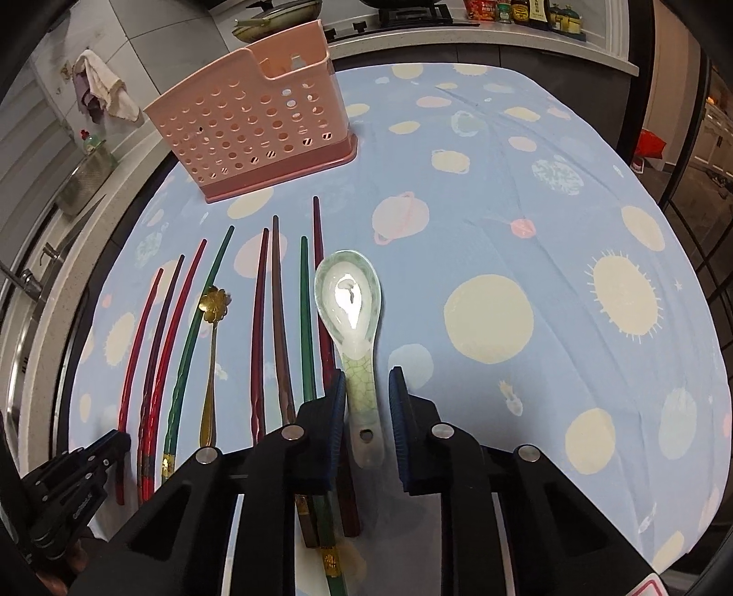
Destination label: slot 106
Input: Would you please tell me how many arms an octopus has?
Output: An octopus has eight arms.
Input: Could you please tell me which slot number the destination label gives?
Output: The destination label gives slot 106.
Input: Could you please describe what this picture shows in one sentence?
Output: A black gripper is positioned over a pale ceramic spoon beside a row of chopsticks and a gold-coloured spoon, with a pink perforated holder behind them in a kitchen.
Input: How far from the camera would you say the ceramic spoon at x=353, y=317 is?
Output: 0.154 m
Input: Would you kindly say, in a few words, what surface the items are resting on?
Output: A table with a blue patterned cloth
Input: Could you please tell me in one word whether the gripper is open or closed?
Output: Open
